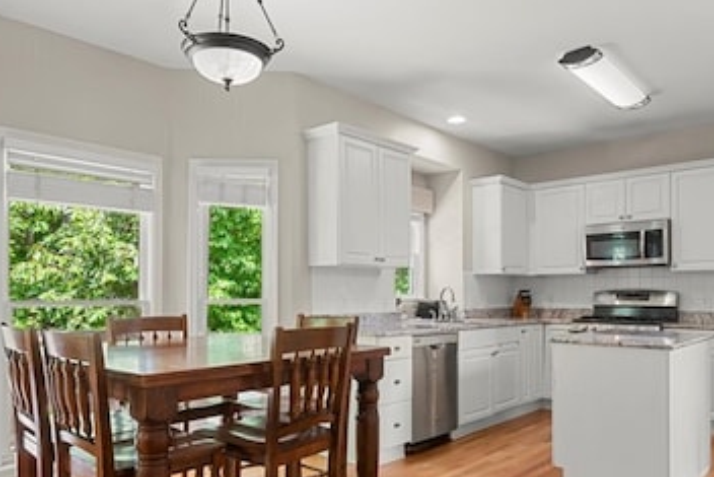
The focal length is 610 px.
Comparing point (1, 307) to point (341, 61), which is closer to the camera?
point (1, 307)

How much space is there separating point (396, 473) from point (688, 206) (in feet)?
11.5

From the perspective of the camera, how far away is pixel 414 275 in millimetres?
5989

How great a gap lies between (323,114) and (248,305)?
1512mm

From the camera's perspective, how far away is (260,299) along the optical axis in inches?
168

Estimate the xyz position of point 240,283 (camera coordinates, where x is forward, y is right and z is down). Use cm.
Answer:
(428, -82, 33)

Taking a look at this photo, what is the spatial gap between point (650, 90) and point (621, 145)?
1.51m

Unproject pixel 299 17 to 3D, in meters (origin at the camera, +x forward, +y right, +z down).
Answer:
(3.52, -0.32, -1.22)

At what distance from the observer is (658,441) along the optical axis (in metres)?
3.16

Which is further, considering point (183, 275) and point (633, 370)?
point (183, 275)

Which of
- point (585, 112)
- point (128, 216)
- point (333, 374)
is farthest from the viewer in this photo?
point (585, 112)

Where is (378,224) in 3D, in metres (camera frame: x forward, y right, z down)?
(4.61, 0.16, -0.09)

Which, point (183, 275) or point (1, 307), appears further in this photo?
point (183, 275)

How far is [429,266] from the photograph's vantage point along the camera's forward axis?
239 inches

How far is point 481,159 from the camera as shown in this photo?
637 cm

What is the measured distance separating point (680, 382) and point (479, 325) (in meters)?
1.95

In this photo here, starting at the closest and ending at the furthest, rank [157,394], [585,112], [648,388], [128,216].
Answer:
[157,394]
[648,388]
[128,216]
[585,112]

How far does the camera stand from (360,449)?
8.82 ft

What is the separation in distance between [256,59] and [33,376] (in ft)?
4.77

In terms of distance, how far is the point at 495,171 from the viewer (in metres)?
6.54

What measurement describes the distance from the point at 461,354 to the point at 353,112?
82.3 inches

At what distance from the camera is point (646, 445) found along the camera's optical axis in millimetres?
3201

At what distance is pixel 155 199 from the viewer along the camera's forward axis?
4.05 metres
